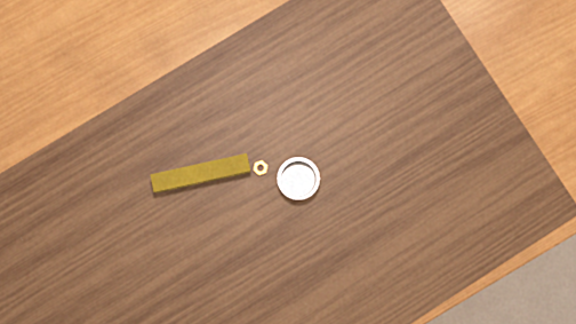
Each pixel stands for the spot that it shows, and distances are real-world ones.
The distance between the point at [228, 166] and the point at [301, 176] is 8.0cm.
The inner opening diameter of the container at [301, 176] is 3.7cm.
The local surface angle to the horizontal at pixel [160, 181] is 0 deg.
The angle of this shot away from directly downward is 4 deg.
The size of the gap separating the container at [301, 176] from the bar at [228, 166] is 2.9cm.
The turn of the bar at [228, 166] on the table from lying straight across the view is 13 deg.
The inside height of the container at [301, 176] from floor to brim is 2.3cm.
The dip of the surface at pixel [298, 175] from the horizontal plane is 0 deg.
